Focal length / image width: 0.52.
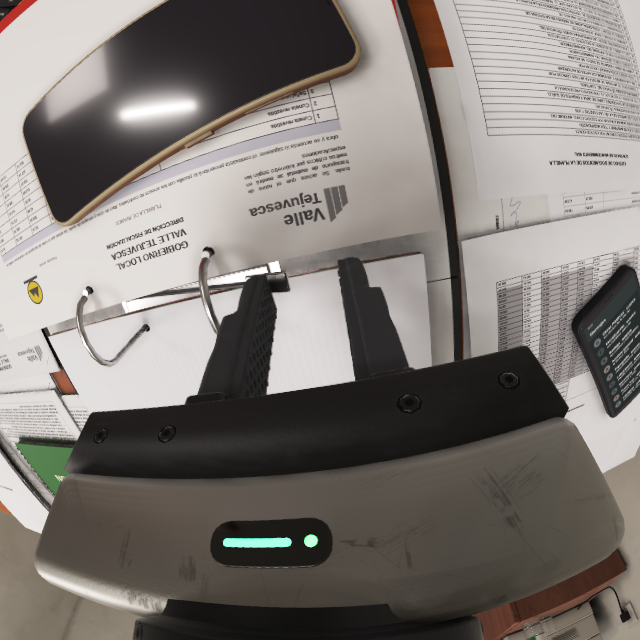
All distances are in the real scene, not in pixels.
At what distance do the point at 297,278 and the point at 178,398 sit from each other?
0.136m

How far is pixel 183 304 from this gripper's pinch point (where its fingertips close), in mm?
97

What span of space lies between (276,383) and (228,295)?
7.1 centimetres

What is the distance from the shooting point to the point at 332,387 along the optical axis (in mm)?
67

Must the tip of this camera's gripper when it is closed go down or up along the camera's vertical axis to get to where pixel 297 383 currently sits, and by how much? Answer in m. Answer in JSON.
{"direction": "down", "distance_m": 0.060}

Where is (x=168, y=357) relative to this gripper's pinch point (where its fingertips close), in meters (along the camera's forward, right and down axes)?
(0.070, -0.102, 0.043)

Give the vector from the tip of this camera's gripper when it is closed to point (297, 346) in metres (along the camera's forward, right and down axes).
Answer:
(0.064, -0.008, 0.033)

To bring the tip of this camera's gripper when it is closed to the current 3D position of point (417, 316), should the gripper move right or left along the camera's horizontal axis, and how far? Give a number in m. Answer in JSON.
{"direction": "right", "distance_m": 0.068}

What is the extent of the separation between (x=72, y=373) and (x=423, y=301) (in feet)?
0.943

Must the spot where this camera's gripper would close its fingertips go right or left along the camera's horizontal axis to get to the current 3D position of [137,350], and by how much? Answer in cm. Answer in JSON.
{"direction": "left", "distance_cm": 12.8}

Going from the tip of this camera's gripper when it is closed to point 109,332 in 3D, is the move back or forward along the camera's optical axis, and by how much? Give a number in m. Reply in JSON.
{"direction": "forward", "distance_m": 0.062}

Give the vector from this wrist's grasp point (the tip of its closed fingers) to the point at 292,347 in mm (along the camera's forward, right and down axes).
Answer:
(65, -12, 34)

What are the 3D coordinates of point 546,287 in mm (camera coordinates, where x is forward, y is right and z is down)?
(209, 170, -24)

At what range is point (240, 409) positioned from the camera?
6.6 cm

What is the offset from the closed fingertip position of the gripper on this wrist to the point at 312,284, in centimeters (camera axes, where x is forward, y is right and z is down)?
(4.6, 0.2, -0.5)

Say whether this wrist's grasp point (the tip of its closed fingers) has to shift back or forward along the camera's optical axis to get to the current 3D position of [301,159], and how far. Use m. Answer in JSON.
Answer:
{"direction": "back", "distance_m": 0.020}

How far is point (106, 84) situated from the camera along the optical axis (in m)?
0.104

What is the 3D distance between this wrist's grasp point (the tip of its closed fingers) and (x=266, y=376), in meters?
0.051

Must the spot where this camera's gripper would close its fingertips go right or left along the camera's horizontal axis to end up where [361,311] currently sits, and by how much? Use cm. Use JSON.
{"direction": "right", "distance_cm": 2.0}

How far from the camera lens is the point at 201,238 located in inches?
5.77
